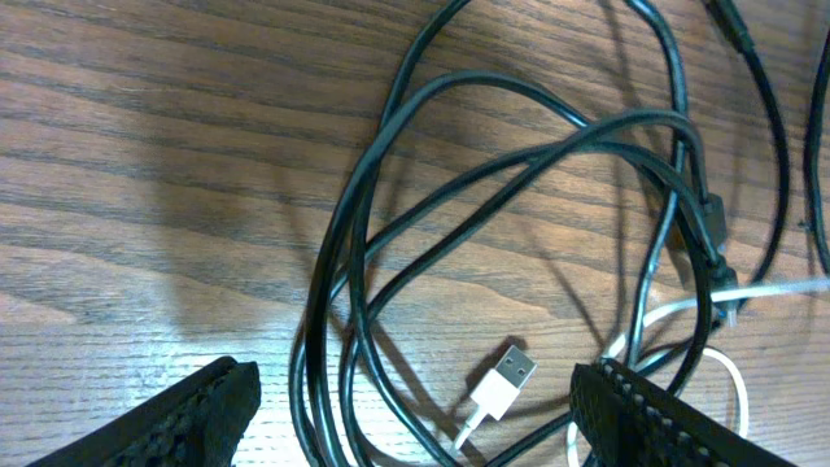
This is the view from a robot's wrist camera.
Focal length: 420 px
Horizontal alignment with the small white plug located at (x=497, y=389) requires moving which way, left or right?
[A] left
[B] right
[B] right
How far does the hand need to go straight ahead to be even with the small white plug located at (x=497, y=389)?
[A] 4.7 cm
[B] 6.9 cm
[A] 4.7 cm
